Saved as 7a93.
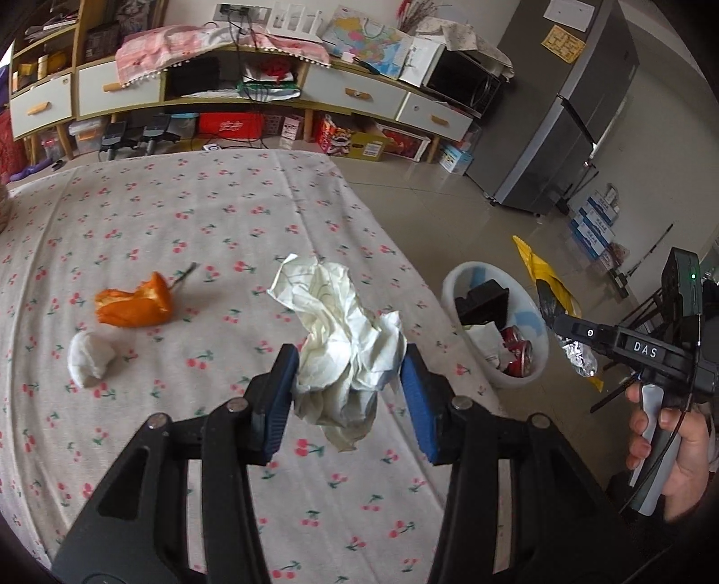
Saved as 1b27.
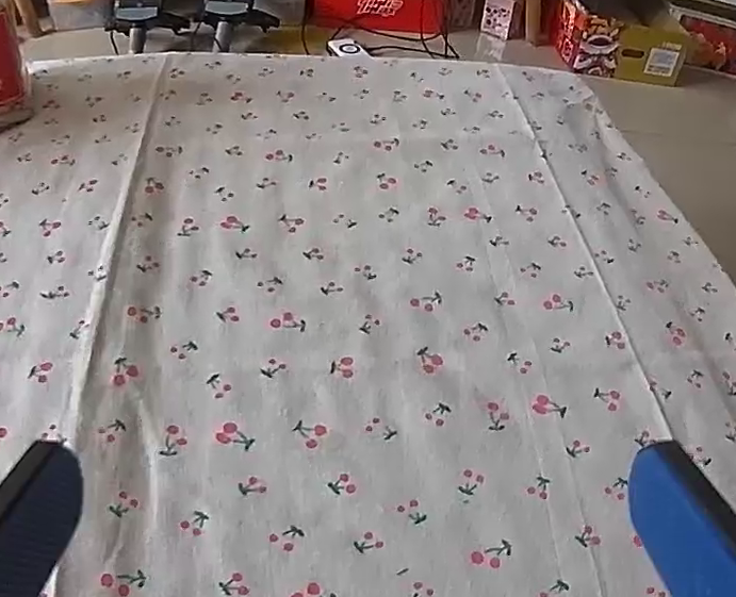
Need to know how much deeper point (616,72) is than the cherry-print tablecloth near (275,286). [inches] 36.2 inches.
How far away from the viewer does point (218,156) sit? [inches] 17.4 inches.
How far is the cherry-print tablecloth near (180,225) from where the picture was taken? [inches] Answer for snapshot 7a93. 8.9 inches.
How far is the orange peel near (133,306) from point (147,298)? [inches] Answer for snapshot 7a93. 0.5 inches.
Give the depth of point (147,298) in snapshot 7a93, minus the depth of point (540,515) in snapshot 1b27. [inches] -5.0 inches.
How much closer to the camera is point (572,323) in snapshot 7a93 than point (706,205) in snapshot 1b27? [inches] 33.4 inches.
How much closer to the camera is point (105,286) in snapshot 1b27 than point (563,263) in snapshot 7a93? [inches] 41.3 inches.
